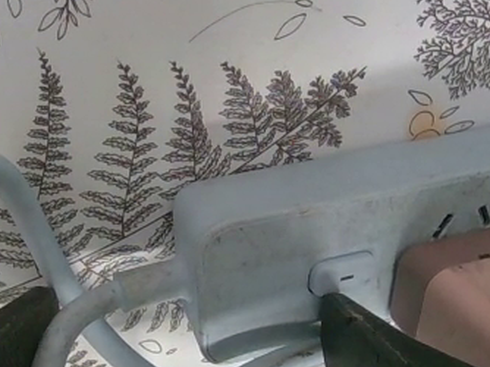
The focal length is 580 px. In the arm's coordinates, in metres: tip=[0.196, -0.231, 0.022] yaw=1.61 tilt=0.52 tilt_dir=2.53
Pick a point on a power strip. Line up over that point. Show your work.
Power strip: at (256, 231)
Where the gripper would land: (188, 301)
Offset right in the image ~ 0.013 m
Offset up in the image ~ 0.024 m
Image right, in the arm's axes = (cos(yaw), sin(yaw)) = (cos(1.61), sin(1.61)) = (-0.039, 0.999)
Image up, in the arm's axes = (-sin(yaw), cos(yaw)) = (-0.999, -0.039)
Move = offset right * image right + offset up * image up = 0.013 * (-0.039, 0.999) + 0.024 * (-0.999, -0.039) = (-0.024, 0.012) m
Target = tip + move = (0.196, -0.231) + (-0.024, 0.012) = (0.172, -0.219) m
Distance to move = sqrt((-0.024)**2 + 0.012**2) = 0.027 m
Lined up before the move (within 0.02 m)? 0.027 >= 0.02, so no
